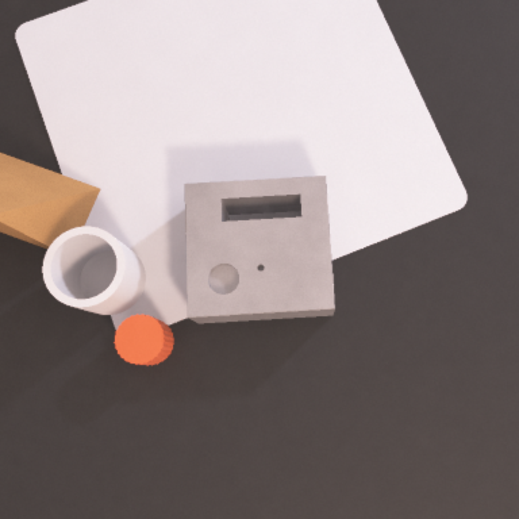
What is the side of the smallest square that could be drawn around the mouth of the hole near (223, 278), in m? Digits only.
0.020

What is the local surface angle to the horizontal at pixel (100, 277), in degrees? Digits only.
0

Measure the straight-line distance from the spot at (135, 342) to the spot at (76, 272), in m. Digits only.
0.070

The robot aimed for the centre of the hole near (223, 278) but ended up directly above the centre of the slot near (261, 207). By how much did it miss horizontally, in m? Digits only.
0.052

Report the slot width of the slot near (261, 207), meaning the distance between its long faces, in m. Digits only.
0.015

